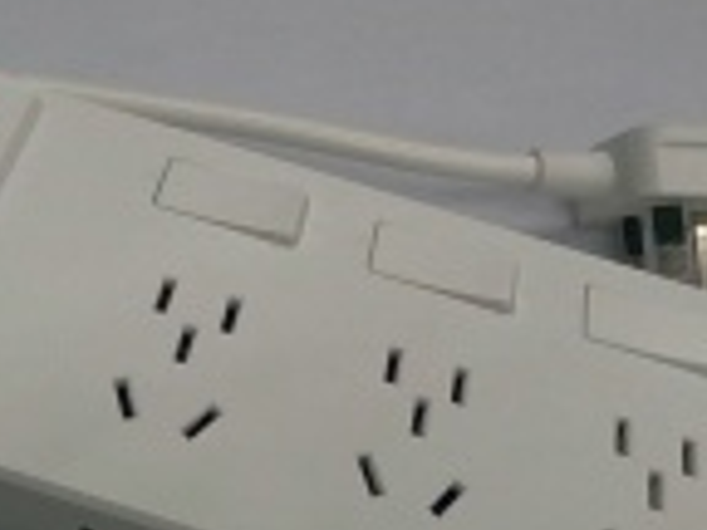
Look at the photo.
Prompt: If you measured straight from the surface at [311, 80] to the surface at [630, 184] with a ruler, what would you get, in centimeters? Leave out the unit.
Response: 8.3

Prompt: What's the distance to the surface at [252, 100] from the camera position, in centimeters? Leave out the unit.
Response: 26.7

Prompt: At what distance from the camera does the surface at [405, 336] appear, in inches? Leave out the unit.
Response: 8.1

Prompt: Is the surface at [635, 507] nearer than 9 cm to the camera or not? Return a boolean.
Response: False

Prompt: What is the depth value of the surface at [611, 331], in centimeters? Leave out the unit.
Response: 21.9

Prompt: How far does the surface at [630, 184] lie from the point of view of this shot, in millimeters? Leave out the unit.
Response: 245

